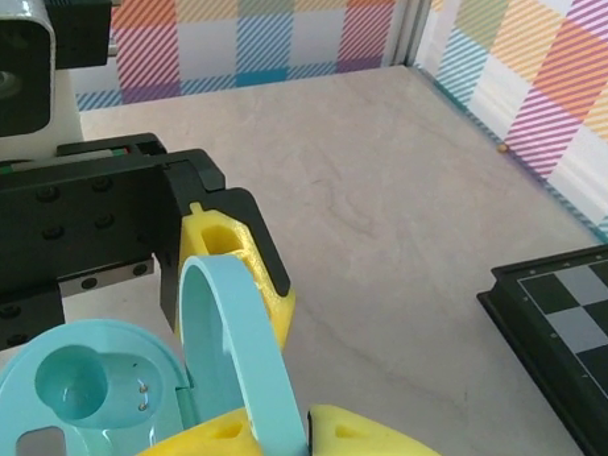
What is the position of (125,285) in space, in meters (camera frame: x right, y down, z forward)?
(-0.168, 0.054, 0.479)

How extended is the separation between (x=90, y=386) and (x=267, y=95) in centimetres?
65.9

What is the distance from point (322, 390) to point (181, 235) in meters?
0.309

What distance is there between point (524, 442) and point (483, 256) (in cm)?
20.2

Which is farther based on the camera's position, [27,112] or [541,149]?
[541,149]

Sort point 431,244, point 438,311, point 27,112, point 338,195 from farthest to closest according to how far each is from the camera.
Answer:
point 338,195, point 431,244, point 438,311, point 27,112

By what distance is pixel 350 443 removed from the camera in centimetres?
7.5

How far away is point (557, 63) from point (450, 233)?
0.254 meters

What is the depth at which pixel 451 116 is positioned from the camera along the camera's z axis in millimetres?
754

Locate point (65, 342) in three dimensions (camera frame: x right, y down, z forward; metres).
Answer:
(-0.054, 0.026, 0.115)

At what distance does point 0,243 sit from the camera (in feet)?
0.487

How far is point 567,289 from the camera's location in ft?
1.583

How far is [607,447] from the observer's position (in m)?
0.396

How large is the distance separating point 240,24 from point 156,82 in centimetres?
14.8

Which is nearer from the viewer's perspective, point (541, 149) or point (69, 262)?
point (69, 262)

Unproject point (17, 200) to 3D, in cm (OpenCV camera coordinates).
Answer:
(-8.2, -0.8, 14.4)

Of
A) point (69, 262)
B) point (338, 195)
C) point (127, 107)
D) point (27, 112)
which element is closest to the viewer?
point (27, 112)

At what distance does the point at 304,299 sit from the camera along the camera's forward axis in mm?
491

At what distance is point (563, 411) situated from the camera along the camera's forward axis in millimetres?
432

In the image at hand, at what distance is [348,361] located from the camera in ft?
1.477

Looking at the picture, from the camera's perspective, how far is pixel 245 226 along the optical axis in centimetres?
15.7

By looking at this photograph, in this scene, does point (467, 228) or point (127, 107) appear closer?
point (467, 228)

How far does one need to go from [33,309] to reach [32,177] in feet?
0.155
